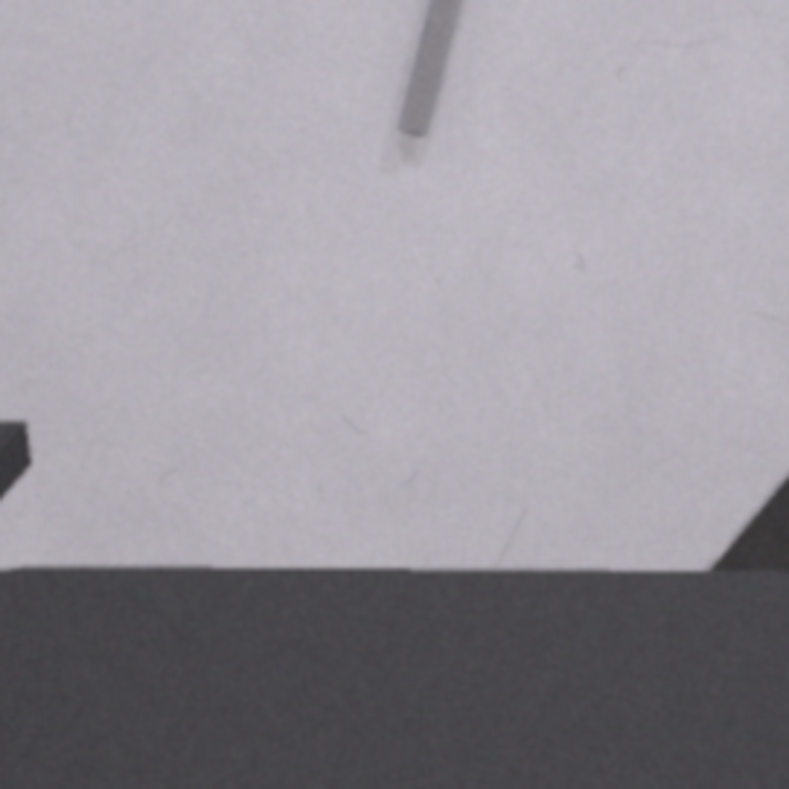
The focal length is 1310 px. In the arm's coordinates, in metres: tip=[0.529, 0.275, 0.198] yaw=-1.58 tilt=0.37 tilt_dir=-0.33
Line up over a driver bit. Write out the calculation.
Driver bit: at (438, 36)
Going straight down, the gripper lands at: (439, 374)
Error right in the picture ≈ -0.002 m
Error up in the picture ≈ 0.095 m
Picture right, in the arm's axes = (cos(yaw), sin(yaw)) = (cos(-1.58), sin(-1.58)) = (-0.009, -1.000)
Picture up, in the arm's axes = (-sin(yaw), cos(yaw)) = (1.000, -0.009)
Move = error right × picture right + error up × picture up = -0.002 × (-0.009, -1.000) + 0.095 × (1.000, -0.009) = (0.095, 0.001) m
Target = tip + move = (0.529, 0.275) + (0.095, 0.001) = (0.624, 0.276) m
Distance to move = √(0.095² + 0.001²) = 0.095 m
Already lined up (within 0.02 m)? 0.095 ≥ 0.02, so no
